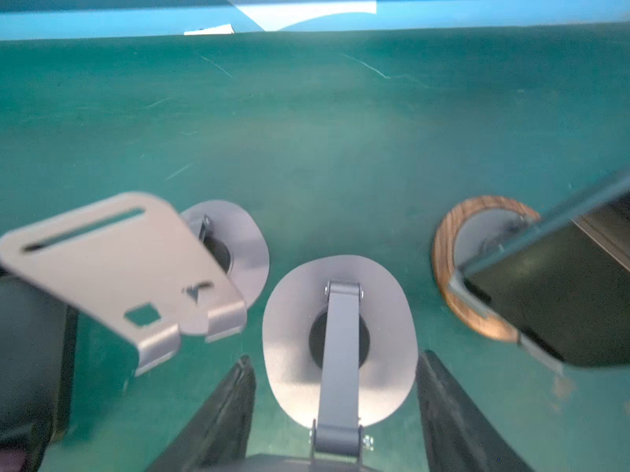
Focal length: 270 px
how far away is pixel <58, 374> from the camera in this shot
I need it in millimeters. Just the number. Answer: 173
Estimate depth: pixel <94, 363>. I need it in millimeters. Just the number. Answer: 181
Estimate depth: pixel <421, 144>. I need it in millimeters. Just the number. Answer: 204
